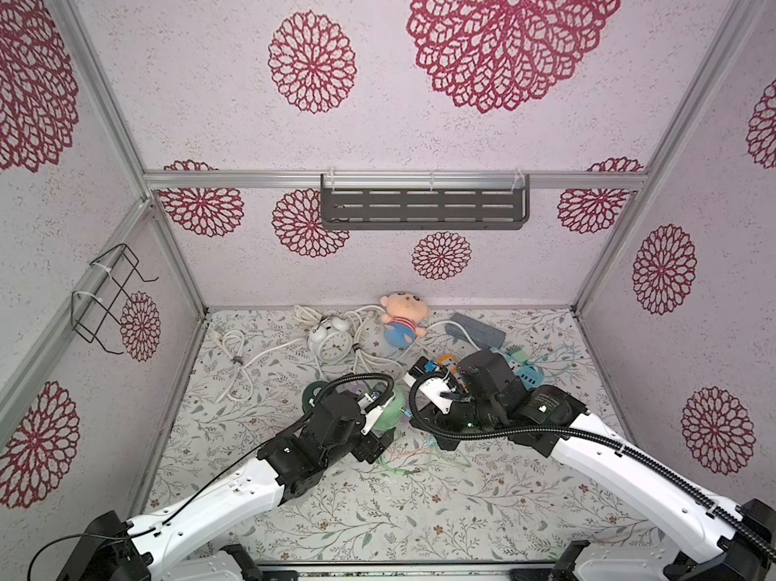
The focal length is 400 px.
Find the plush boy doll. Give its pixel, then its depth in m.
(402, 314), 1.124 m
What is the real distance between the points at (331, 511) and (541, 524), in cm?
44.2
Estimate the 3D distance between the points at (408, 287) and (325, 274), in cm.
25.5
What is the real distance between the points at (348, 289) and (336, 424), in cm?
71.0
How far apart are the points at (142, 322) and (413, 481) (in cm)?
75.3
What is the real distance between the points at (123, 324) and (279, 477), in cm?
61.4
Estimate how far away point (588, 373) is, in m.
1.088
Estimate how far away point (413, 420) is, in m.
0.713
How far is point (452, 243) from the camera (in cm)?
112.0
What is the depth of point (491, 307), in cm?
126.9
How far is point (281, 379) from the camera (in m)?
1.072
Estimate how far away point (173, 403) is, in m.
1.084
